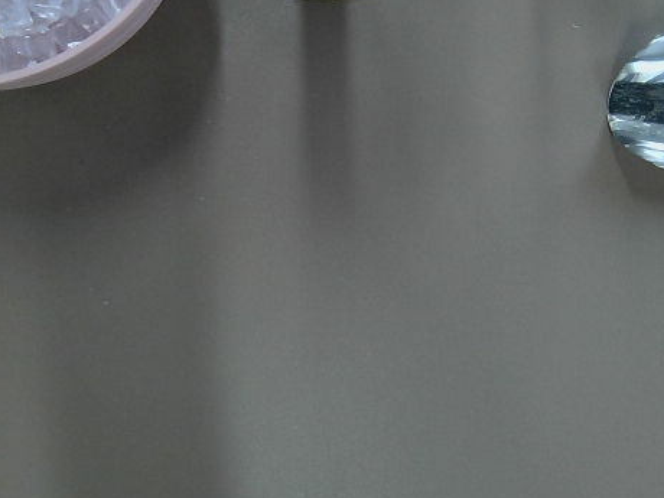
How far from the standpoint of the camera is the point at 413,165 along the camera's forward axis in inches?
14.57

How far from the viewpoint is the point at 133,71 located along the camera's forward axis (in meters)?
0.36

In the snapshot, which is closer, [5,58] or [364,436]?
[5,58]

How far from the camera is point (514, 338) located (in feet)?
1.23

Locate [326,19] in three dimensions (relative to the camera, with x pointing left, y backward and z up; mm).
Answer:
(3, -365, 128)

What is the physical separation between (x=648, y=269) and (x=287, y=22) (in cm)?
24.4

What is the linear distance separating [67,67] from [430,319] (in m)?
0.23

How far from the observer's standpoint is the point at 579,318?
0.38 metres

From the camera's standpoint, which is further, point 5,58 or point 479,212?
point 479,212

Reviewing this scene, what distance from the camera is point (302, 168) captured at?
36.6cm

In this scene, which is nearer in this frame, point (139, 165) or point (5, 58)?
point (5, 58)

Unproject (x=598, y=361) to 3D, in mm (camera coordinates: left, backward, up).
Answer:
(-148, -379, -62)

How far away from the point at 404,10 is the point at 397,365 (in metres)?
0.20

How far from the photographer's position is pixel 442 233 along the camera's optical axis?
37.2 cm

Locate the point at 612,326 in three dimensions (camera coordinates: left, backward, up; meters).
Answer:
(-0.156, -0.380, -0.043)

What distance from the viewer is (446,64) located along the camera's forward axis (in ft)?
1.21

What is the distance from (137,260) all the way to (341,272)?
4.38 inches

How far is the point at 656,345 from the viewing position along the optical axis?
38.1 cm

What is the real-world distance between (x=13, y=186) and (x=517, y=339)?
288 millimetres

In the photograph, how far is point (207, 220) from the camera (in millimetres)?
363

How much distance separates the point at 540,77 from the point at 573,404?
7.22 inches
